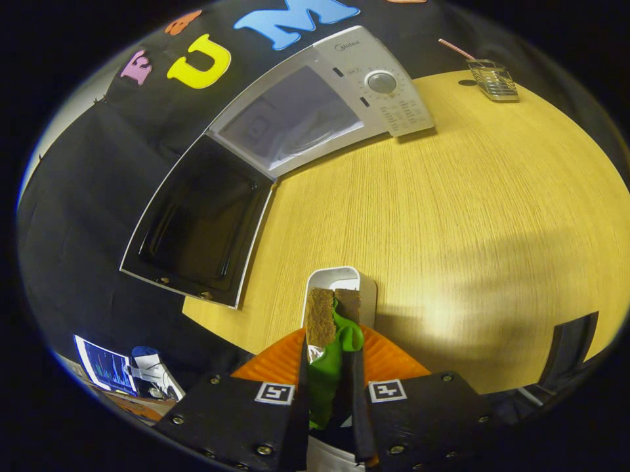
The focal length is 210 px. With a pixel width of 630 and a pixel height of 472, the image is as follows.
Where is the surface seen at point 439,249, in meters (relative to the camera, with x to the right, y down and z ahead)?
(0.133, 0.016, 0.203)

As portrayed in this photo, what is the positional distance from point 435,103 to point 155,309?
1339 mm

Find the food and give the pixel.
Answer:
(335, 358)

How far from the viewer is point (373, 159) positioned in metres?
0.340

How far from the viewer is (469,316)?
5.87 inches

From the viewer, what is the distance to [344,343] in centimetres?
10.3

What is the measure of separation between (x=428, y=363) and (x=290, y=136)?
503mm

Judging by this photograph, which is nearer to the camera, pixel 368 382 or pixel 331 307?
pixel 368 382

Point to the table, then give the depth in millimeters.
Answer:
[463, 196], 210 millimeters

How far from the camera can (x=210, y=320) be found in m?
0.487

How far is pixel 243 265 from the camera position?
42.4 centimetres

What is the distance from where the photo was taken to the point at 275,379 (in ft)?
0.240

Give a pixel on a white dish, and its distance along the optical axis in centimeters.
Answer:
[338, 276], 24.9 centimeters

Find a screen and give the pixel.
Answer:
(102, 367)

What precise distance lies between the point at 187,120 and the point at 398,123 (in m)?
0.976

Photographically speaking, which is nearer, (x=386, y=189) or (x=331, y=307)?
(x=331, y=307)

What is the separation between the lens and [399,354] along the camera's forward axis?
0.090 m

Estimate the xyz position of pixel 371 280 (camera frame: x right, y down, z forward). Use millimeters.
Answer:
(61, 55, 223)

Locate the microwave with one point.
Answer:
(325, 98)

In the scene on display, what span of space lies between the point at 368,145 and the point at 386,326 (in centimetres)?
35.2

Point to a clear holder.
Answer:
(494, 80)

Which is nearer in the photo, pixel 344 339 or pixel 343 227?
pixel 344 339

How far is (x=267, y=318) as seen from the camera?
337 mm
